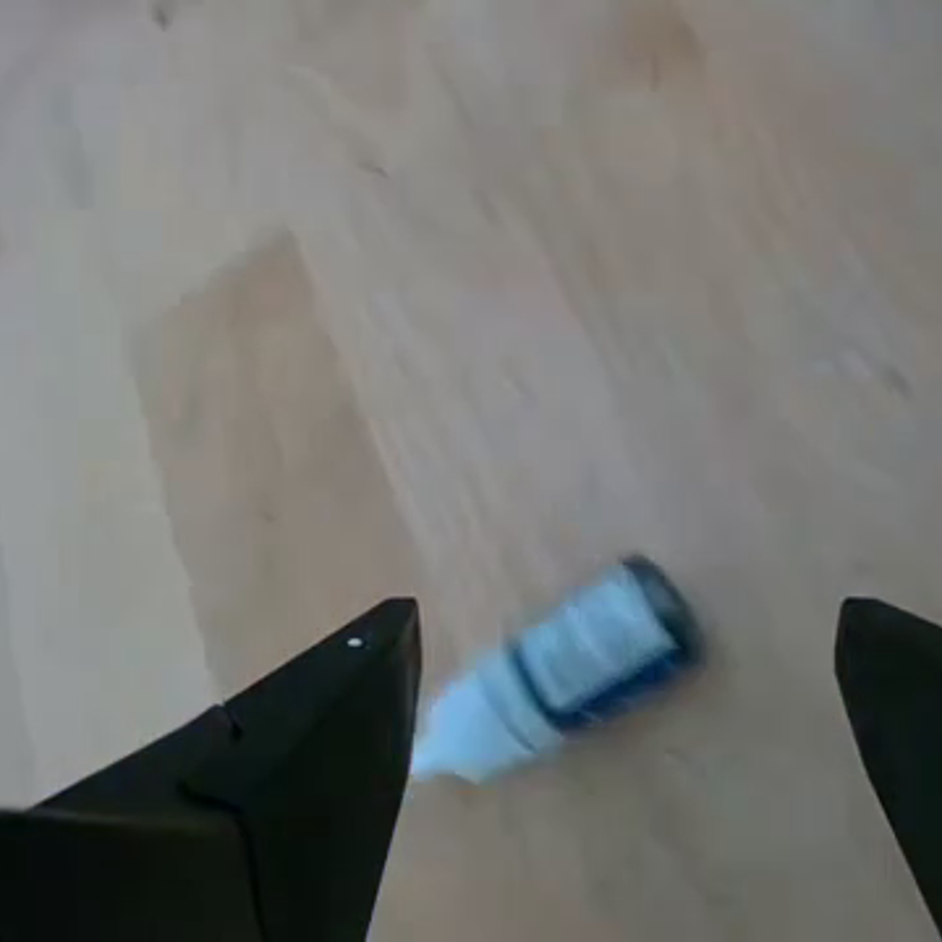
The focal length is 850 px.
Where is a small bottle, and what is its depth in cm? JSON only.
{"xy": [600, 655], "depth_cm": 12.0}
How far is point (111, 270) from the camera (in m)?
0.207
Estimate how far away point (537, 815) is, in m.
0.133
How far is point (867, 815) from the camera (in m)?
0.117
